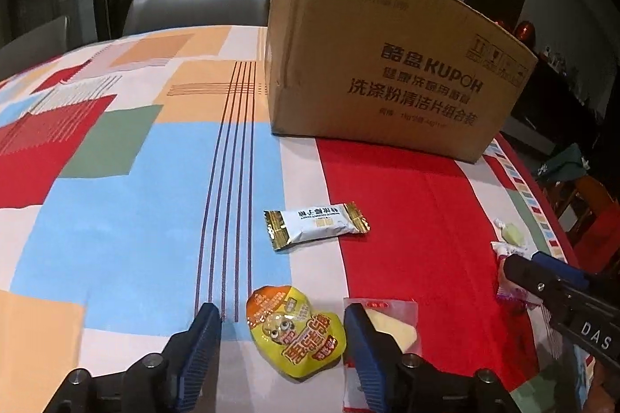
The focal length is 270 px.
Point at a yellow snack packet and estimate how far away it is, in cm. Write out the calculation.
Position in the image: (300, 340)
Endpoints: (271, 362), (310, 303)
Size in pixels = √((310 − 271)² + (362 − 303)²) = 71 px
Actual size ≈ 3.1 cm
Depth = focal length × actual size ÷ size in pixels = 270 × 3.1 ÷ 71 = 11.8 cm
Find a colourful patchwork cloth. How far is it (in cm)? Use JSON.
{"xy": [101, 193], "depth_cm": 15.9}
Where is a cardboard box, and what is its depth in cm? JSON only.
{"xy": [374, 55], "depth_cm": 14.9}
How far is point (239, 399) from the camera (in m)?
0.105
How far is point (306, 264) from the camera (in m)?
0.148
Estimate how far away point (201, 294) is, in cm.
13.1
